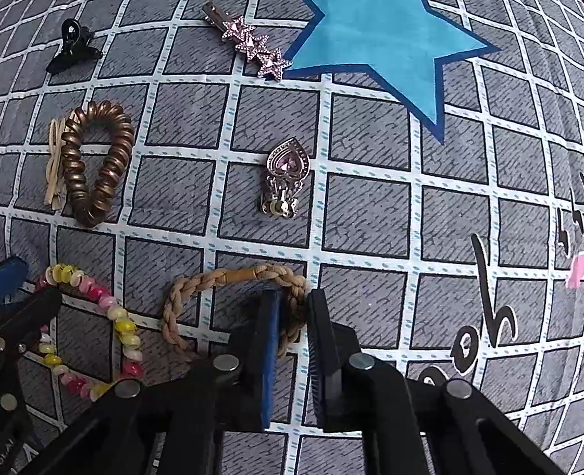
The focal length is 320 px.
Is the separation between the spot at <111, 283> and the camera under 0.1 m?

no

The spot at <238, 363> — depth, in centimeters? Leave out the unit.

8.0

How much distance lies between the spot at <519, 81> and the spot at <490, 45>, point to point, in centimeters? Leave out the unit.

2.9

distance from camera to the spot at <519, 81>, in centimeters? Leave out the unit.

13.9

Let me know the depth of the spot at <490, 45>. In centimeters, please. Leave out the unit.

14.1

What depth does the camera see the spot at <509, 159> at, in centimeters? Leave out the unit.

13.5

